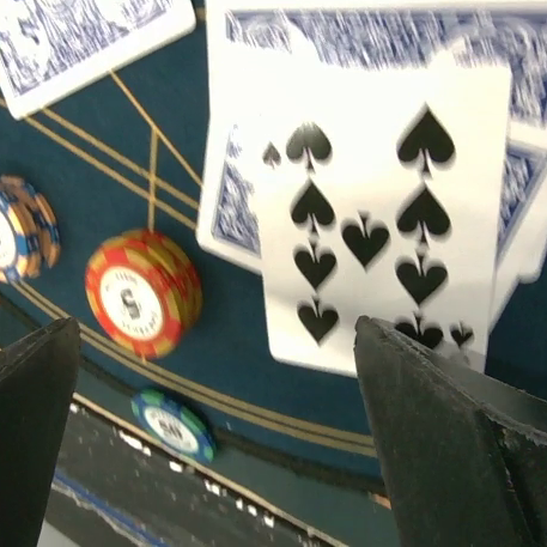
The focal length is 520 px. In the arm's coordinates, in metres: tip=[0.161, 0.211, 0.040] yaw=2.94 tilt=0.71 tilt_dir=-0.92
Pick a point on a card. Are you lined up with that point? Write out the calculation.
Card: pixel (66, 25)
Going straight down, the gripper lands at: (258, 321)
Offset right in the image ≈ -0.067 m
Offset up in the image ≈ 0.090 m
Image right, in the arm's axes = (cos(yaw), sin(yaw)) = (cos(2.94), sin(2.94)) = (-0.980, 0.200)
Image up, in the arm's axes = (-sin(yaw), cos(yaw)) = (-0.200, -0.980)
Move = offset right × image right + offset up × image up = -0.067 × (-0.980, 0.200) + 0.090 × (-0.200, -0.980) = (0.048, -0.102) m
Target = tip + move = (0.161, 0.211) + (0.048, -0.102) = (0.209, 0.109) m
Length of the move = √(0.048² + (-0.102)²) = 0.113 m
Lined up (within 0.02 m)? 0.113 ≥ 0.02, so no
